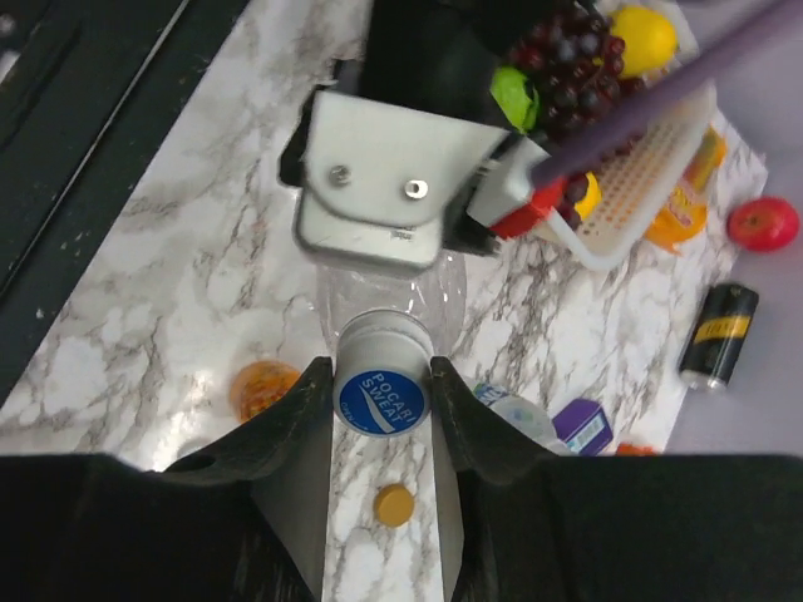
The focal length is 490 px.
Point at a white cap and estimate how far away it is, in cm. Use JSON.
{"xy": [383, 345], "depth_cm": 14.5}
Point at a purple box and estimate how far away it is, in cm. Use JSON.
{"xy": [581, 423], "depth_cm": 53.7}
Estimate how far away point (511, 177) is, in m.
0.118
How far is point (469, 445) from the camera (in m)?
0.081
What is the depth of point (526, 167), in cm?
11.9
